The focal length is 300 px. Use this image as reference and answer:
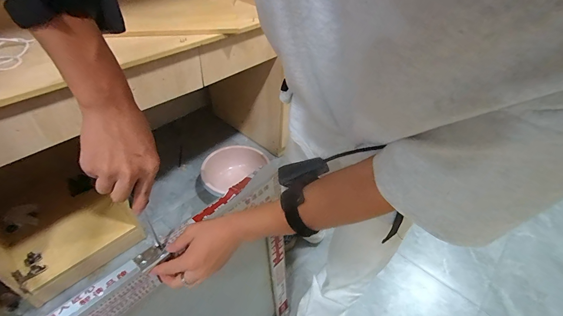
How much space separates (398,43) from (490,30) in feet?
0.169

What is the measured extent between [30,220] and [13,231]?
0.198 ft

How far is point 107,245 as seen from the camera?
111.0 centimetres

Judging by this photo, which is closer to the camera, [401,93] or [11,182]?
[401,93]

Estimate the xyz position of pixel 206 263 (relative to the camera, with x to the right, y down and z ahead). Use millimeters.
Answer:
(-108, 151, 426)

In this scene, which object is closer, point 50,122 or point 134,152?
point 134,152

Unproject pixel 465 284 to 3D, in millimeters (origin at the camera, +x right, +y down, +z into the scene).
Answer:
(700, 482, 1125)

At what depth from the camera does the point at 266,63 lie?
1272 millimetres

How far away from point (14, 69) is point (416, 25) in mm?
941

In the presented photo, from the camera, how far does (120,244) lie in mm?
1150

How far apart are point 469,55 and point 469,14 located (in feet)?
0.082

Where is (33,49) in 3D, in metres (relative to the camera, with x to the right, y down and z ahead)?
(-0.652, -0.285, 0.779)

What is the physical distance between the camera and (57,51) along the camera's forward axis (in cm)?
27.6

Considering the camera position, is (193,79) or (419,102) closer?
(419,102)

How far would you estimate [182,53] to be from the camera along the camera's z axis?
0.908 metres

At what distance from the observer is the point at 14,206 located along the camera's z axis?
1100 millimetres

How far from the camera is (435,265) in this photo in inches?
47.48

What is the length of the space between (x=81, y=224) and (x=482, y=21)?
1.367 meters

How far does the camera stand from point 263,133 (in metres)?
1.606

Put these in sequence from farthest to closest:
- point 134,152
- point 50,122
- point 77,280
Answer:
1. point 77,280
2. point 50,122
3. point 134,152

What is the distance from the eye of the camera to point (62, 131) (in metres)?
0.778

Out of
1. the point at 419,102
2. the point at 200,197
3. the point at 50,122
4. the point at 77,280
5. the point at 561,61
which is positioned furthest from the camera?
the point at 200,197

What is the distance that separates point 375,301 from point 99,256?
1.035 m
